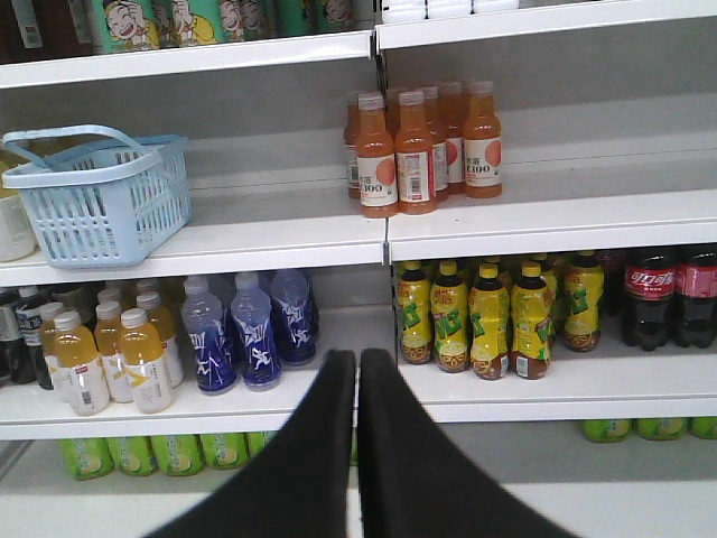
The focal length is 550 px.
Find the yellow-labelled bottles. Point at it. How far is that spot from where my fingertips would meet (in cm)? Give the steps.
Where the fingertips would meet: pixel (359, 390), depth ≈ 12.0 cm
Yellow-labelled bottles: pixel (483, 314), depth ≈ 94.1 cm
Ahead = object depth - fingertip depth = 94.1 - 12.0 = 82.1 cm
Right of the fingertips ≈ 21.1 cm
Down from the fingertips ≈ 7.6 cm
Total distance = √(ahead² + right² + down²) = √(82.1² + 21.1² + 7.6²) = 85.1 cm
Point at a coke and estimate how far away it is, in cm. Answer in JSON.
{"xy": [650, 293], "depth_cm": 97.5}
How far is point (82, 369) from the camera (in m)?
0.968
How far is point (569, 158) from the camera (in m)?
1.114
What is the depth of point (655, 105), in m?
1.071
